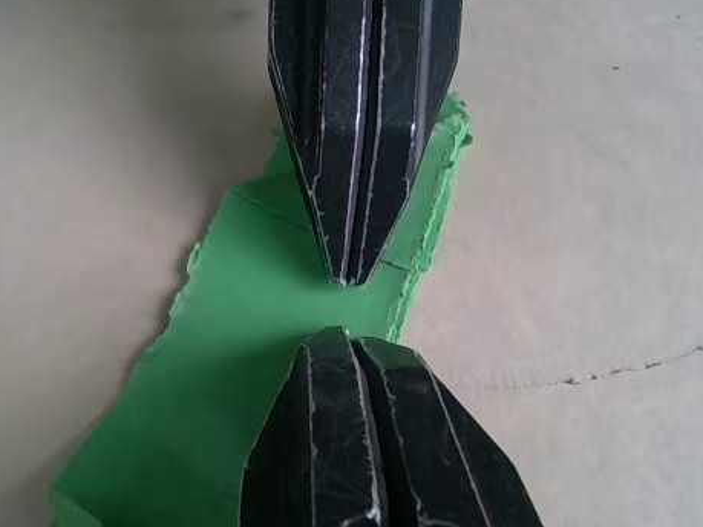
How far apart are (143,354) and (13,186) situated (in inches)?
1.80

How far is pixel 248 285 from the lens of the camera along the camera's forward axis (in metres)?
0.110

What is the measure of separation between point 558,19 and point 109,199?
0.116 meters

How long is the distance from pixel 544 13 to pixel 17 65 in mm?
126

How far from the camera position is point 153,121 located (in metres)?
0.125

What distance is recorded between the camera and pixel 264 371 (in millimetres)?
103

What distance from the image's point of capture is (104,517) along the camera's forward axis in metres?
0.089

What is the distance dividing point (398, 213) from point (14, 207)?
74 mm

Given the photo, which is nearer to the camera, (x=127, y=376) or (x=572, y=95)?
(x=127, y=376)

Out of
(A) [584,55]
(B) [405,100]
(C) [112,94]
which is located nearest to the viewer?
(B) [405,100]

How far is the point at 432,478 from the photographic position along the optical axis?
2.47 inches

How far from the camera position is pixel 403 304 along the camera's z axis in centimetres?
11.2

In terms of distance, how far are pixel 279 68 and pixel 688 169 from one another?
0.310 feet

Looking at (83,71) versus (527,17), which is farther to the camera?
(527,17)

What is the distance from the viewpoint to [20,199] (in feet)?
0.373

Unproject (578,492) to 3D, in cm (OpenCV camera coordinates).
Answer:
(3.8, 3.9, 10.2)

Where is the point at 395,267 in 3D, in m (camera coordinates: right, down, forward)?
(0.008, 0.001, 0.115)

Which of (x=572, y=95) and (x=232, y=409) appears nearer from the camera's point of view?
(x=232, y=409)

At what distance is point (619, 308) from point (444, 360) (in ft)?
0.121

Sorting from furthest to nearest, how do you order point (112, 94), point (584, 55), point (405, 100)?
point (584, 55) → point (112, 94) → point (405, 100)

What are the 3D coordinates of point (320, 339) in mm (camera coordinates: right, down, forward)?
(-5, 12, 96)

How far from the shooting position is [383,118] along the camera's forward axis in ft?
0.323

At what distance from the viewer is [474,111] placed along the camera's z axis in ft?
0.449
